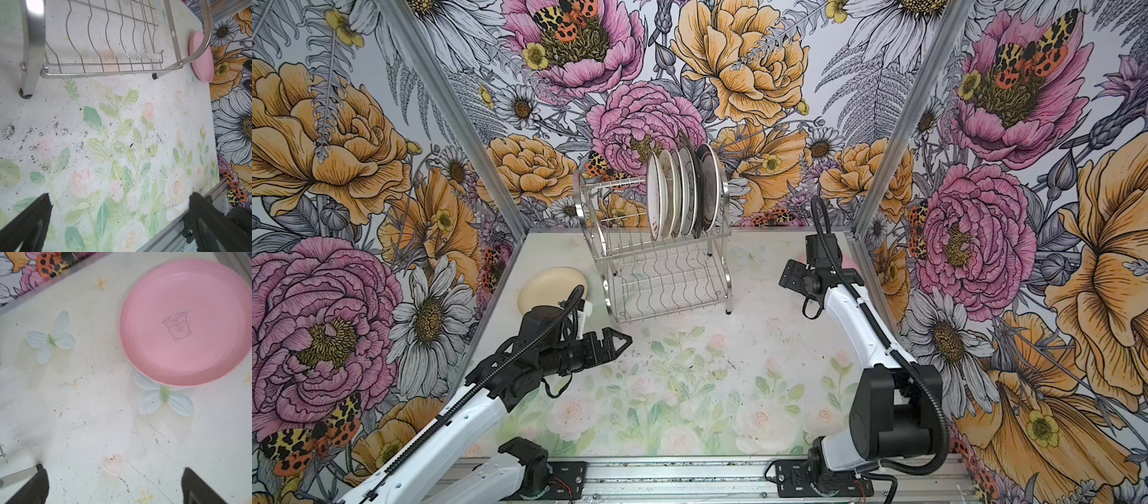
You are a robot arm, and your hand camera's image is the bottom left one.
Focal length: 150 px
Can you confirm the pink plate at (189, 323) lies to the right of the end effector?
Yes.
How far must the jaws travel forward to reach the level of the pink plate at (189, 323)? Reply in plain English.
Moving straight along its axis, the tool tip reaches the level of the pink plate at (189, 323) after 21.7 cm.
